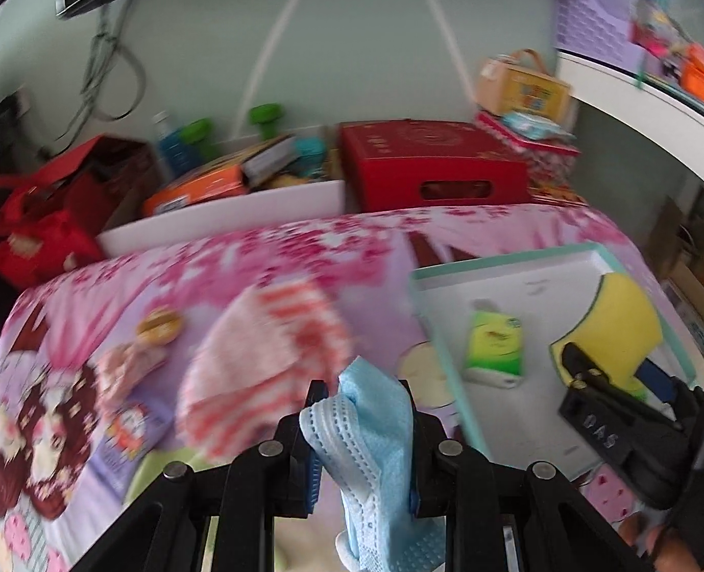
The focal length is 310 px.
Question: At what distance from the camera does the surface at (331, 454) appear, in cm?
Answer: Roughly 7.9 centimetres

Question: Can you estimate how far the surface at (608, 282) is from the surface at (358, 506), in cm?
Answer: Roughly 23.2 centimetres

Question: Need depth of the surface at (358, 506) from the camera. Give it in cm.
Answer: Roughly 7.8 centimetres

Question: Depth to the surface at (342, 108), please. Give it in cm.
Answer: Roughly 62.7 centimetres

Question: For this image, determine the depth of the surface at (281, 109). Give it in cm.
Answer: Roughly 57.0 centimetres

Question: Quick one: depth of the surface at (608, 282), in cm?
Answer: Roughly 18.2 centimetres

